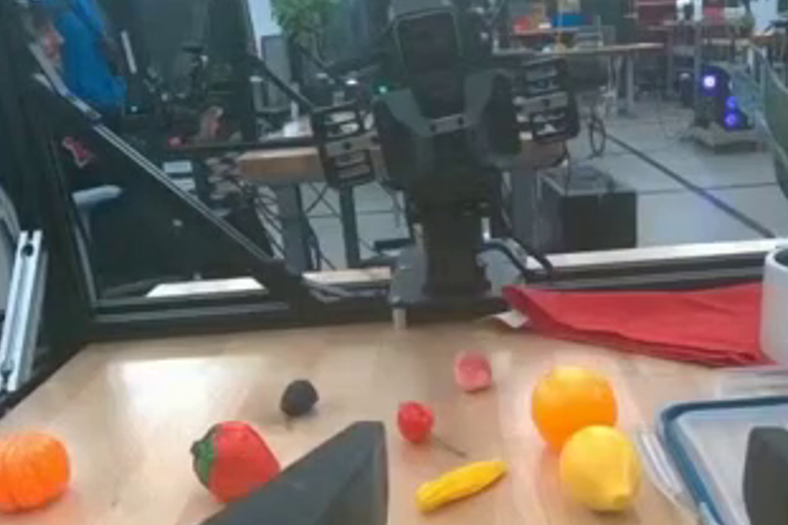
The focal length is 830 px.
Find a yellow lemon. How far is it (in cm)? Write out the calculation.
Pixel: (601, 455)
Edge pixels: (600, 427), (600, 511)
Size in the image = 511 − 427 = 84 px
True size ≈ 4.5 cm
Distance from the camera = focal length × true size / size in the image = 830 × 4.5 / 84 = 44.5 cm
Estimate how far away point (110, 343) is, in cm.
76.5
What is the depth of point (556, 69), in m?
0.592
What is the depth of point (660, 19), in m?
4.146
